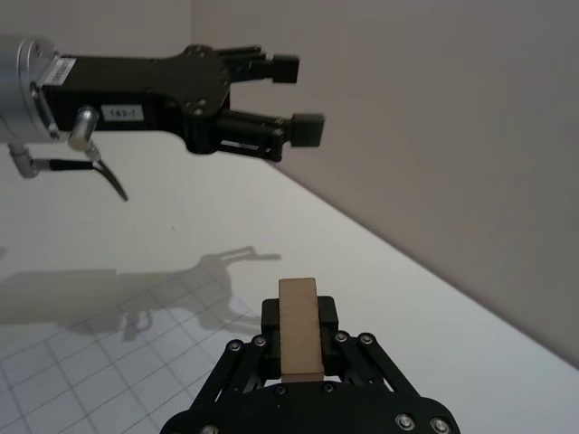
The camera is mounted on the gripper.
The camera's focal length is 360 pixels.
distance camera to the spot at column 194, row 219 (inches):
16.6
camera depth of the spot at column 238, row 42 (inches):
21.6
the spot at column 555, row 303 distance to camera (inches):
13.7
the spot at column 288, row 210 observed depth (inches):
18.1
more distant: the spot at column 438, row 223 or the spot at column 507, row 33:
spot at column 438, row 223
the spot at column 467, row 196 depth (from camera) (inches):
15.1
